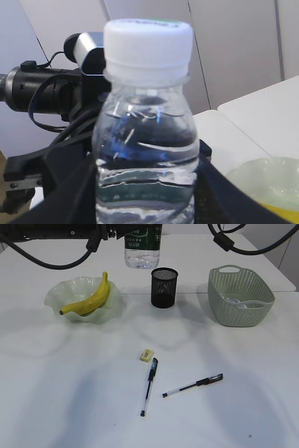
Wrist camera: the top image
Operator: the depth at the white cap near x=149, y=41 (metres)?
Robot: 0.078
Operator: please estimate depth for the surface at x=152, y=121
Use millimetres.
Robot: 84
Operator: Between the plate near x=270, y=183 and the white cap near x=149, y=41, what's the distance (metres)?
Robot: 0.522
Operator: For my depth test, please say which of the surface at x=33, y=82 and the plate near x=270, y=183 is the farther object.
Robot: plate near x=270, y=183
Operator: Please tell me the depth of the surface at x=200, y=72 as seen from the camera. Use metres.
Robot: 1.437
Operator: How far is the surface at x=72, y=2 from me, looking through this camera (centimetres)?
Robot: 110.0
